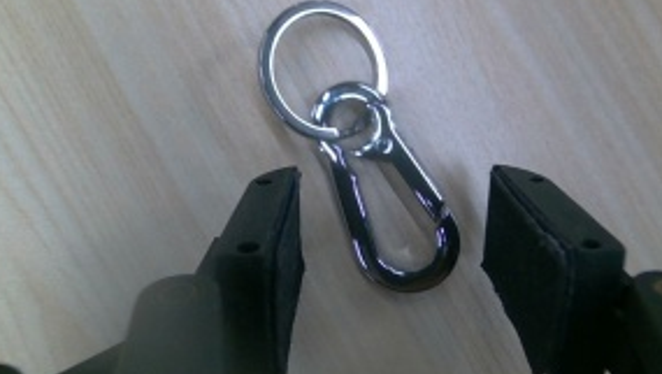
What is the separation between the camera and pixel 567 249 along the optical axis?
0.069 m

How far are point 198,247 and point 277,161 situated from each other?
0.089 feet

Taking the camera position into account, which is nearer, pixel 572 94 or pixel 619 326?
pixel 619 326

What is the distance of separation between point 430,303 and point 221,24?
0.267 feet

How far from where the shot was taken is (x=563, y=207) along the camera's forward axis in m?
0.078

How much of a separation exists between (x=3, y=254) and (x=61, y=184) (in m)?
0.021

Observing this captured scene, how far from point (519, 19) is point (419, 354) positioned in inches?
3.27

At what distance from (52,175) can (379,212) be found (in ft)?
0.247

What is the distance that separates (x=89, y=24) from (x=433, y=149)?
0.083 m

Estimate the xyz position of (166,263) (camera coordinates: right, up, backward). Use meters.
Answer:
(-0.038, -0.018, -0.118)

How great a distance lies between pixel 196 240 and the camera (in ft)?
0.388

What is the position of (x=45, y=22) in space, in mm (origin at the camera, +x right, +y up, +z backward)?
(-64, 37, -114)

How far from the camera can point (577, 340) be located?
0.233 feet

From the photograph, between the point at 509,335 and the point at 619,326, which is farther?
the point at 509,335

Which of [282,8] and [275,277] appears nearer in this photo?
[275,277]

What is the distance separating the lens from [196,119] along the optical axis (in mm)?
116

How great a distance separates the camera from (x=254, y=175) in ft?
0.386

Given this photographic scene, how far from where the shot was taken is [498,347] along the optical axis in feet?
0.400

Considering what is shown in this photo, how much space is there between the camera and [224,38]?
115mm

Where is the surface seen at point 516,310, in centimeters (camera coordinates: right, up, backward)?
(3.2, -2.1, -8.5)

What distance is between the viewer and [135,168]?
117 millimetres
